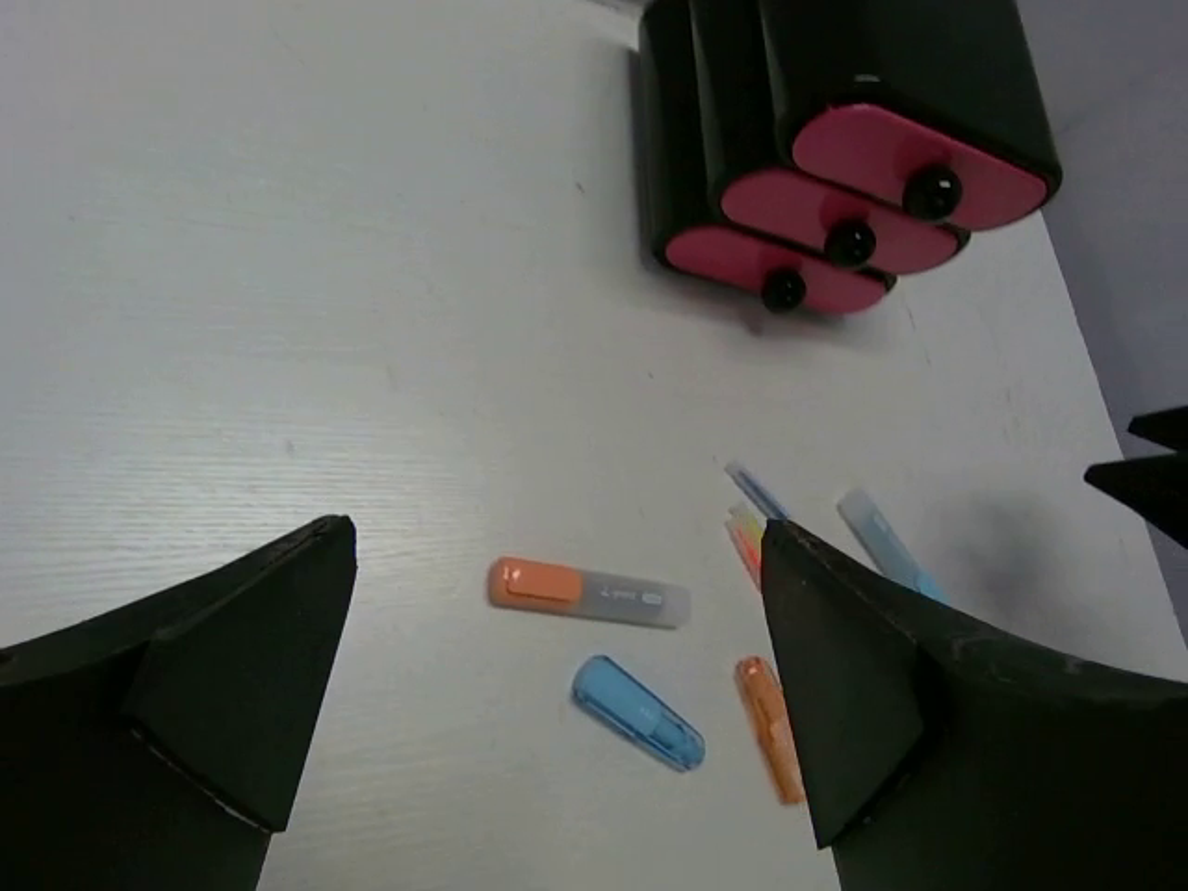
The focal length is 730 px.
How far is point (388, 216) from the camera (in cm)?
41.3
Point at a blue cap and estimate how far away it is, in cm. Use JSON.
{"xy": [635, 713], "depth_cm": 38.2}
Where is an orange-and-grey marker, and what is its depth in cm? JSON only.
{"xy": [589, 591], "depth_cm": 39.0}
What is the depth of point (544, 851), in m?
0.353
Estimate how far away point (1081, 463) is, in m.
0.680
